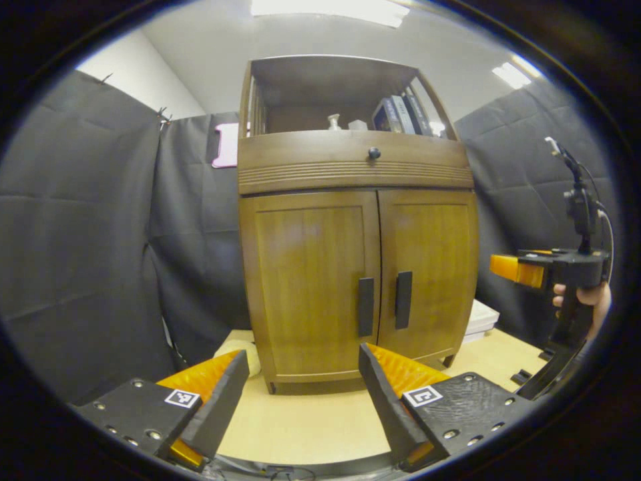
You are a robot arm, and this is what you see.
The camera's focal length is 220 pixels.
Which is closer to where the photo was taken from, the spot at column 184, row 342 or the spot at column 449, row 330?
spot at column 449, row 330
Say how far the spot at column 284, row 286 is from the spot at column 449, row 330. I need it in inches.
16.1
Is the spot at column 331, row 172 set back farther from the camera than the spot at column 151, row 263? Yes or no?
no
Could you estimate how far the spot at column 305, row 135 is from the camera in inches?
14.7
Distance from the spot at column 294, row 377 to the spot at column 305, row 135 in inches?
23.0
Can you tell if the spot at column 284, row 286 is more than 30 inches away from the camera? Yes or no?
no
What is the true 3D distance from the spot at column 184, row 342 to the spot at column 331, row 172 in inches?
47.7
